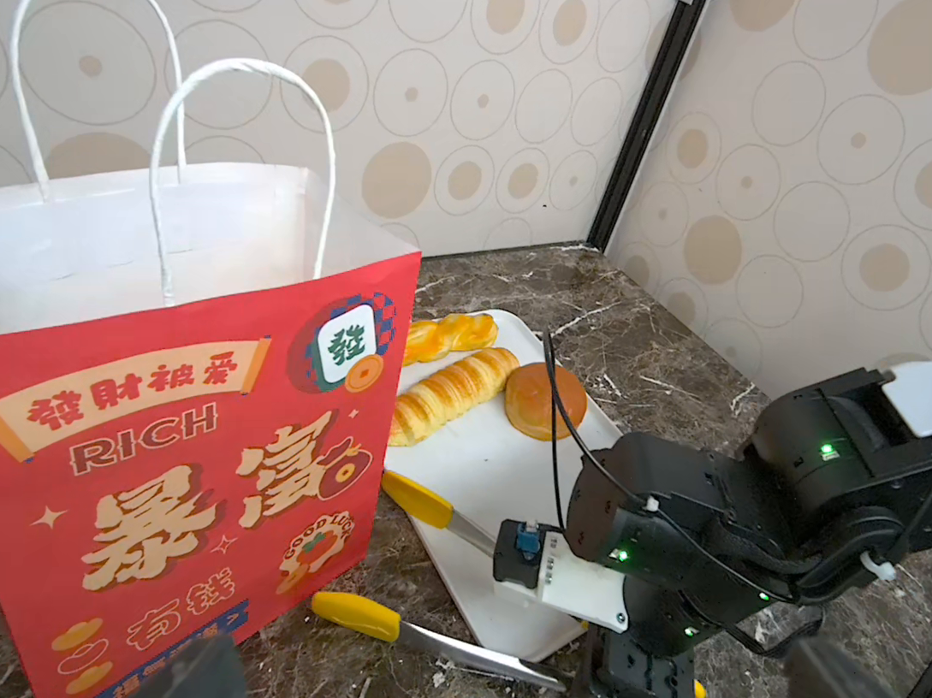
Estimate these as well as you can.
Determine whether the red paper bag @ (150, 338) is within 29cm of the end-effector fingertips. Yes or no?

yes

